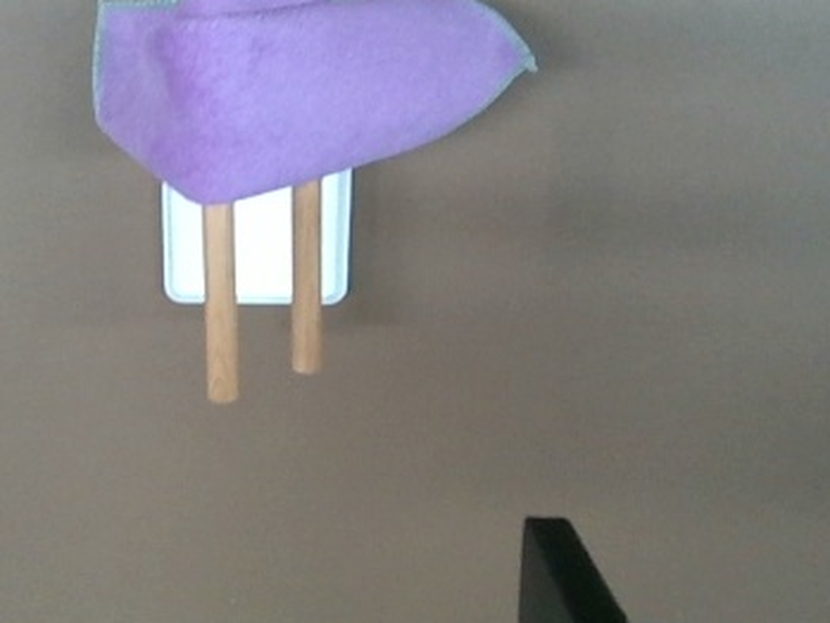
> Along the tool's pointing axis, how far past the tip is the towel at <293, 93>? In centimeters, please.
22.4 centimetres
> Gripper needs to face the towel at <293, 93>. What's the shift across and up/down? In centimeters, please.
right: 0.2 centimetres and up: 9.5 centimetres
